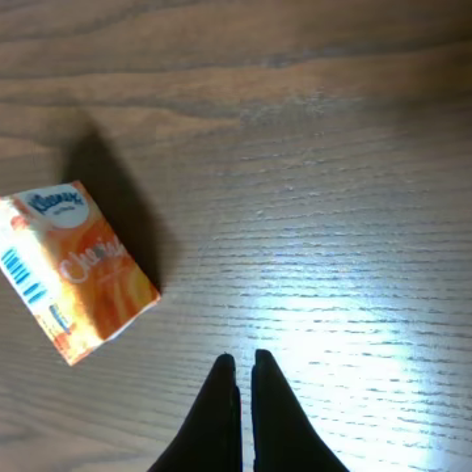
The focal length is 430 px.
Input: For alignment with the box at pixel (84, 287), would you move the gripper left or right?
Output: Left.
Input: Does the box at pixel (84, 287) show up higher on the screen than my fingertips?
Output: Yes.
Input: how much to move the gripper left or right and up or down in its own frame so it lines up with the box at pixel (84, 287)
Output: 6.3 cm to the left, 2.2 cm down.
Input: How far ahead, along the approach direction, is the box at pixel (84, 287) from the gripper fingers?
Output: 7.8 cm.
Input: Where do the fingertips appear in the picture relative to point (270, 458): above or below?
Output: Above.
